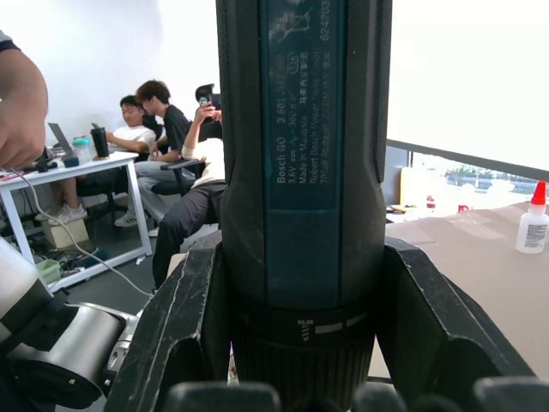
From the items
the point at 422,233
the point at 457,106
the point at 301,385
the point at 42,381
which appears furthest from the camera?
the point at 457,106

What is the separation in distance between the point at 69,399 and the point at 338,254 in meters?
0.276

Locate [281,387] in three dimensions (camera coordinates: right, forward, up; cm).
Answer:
(0.2, 7.9, -4.4)

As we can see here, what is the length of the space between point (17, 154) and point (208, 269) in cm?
49.1

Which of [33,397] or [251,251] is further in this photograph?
[33,397]

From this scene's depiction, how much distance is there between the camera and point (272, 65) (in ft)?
0.198

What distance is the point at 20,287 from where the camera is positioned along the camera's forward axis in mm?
250

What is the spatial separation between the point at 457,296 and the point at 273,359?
4.1 centimetres

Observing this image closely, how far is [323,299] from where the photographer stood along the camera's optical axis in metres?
0.070

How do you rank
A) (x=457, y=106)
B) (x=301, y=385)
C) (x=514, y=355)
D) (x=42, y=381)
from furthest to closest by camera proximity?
(x=457, y=106) → (x=42, y=381) → (x=301, y=385) → (x=514, y=355)

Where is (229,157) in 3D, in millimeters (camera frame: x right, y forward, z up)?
(-9, 69, 9)

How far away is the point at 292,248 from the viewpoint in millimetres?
67

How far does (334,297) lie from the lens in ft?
0.231

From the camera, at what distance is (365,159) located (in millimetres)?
65

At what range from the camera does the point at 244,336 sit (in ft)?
0.259

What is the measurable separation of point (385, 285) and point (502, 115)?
1.080 m

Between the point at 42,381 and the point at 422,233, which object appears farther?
the point at 422,233

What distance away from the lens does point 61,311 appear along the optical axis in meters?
0.257

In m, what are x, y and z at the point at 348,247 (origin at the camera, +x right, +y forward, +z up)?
(0.015, 0.069, -0.009)

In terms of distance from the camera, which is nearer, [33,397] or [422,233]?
[33,397]

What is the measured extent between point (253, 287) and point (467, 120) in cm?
117.2

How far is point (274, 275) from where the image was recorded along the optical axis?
69 millimetres

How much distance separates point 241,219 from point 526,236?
63.1cm
